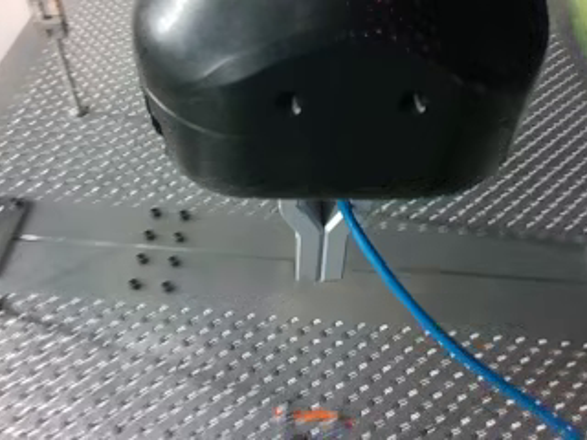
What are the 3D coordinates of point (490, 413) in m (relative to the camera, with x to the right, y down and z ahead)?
(0.159, 0.156, 0.451)

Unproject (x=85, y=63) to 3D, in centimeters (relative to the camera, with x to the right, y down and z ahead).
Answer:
(-27.7, -20.8, 74.3)

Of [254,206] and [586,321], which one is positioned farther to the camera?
[254,206]

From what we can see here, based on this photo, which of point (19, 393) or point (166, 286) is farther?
point (166, 286)

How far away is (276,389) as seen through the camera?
0.454 metres

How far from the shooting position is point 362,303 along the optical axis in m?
0.515

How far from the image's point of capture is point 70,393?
0.443 meters

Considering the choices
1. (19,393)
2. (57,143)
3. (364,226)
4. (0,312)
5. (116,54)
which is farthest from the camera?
(116,54)

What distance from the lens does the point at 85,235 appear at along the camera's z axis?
1.809 ft

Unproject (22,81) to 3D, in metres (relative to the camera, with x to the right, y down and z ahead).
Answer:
(-0.345, -0.176, 0.709)

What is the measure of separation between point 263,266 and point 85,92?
35.1 centimetres

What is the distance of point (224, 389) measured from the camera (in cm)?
45.2

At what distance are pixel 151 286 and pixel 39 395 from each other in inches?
5.10

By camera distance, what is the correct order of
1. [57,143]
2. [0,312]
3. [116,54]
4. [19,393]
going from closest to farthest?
[19,393], [0,312], [57,143], [116,54]

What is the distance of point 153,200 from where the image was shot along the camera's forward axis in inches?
23.11

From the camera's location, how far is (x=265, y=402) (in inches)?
17.58

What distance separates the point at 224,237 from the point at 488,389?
0.278m

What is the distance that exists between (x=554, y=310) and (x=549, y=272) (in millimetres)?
45

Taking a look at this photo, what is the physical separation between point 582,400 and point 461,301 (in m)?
0.124

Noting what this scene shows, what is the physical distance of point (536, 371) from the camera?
482 mm

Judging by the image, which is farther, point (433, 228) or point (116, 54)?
point (116, 54)

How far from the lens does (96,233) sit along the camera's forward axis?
55.3 centimetres

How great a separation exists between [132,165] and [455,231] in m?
0.356
